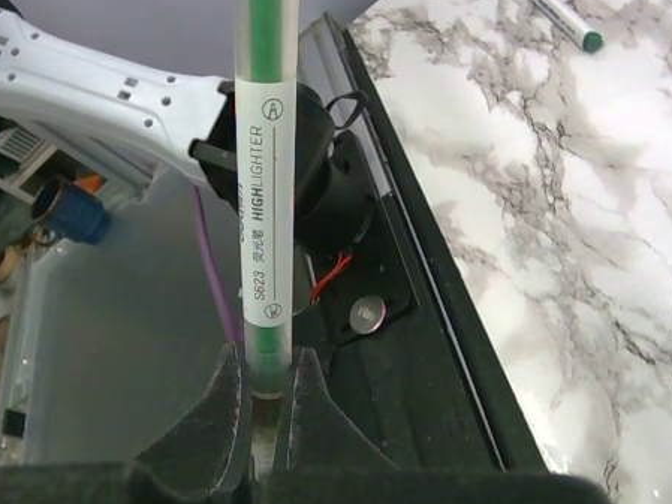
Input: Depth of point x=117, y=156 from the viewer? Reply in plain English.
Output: 70.2 cm, roughly.
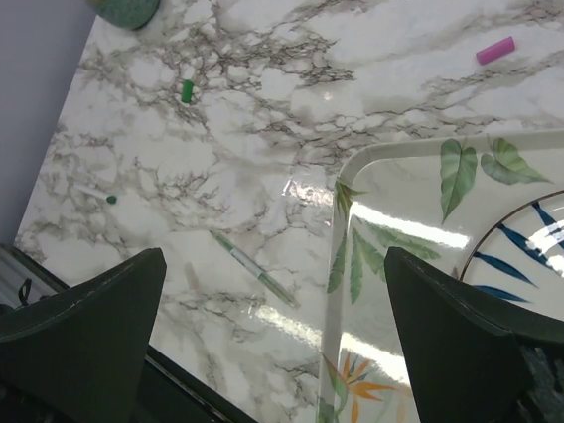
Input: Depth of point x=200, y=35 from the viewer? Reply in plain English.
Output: 55.7 cm, roughly.
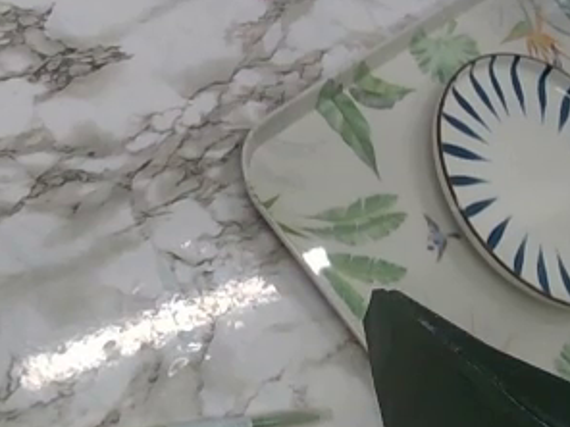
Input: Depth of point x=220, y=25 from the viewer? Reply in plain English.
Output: 51.6 cm, roughly.
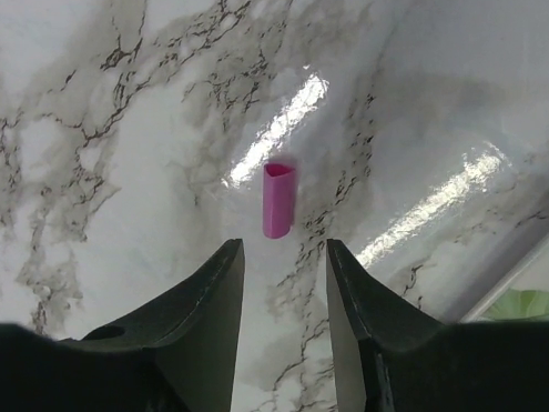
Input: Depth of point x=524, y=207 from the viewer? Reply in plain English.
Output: 15.5 cm, roughly.
